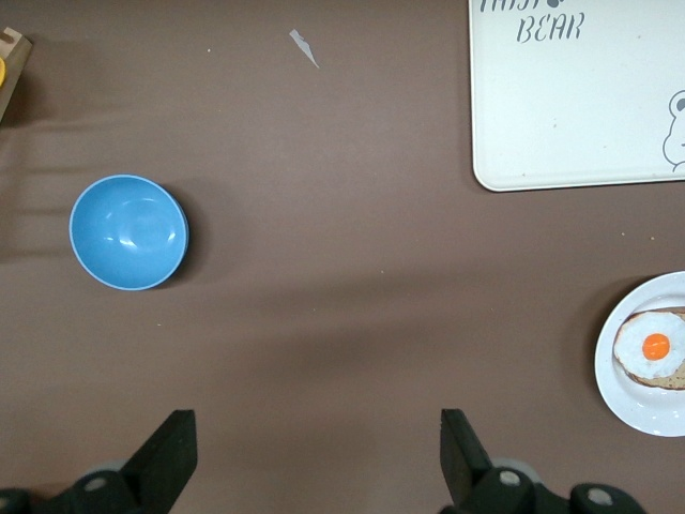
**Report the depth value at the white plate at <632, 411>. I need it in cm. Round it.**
Approx. 55 cm

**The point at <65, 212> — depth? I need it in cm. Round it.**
Approx. 52 cm

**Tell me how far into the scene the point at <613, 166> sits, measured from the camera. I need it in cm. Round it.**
Approx. 53 cm

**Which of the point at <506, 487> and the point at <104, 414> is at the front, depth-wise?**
The point at <506, 487>

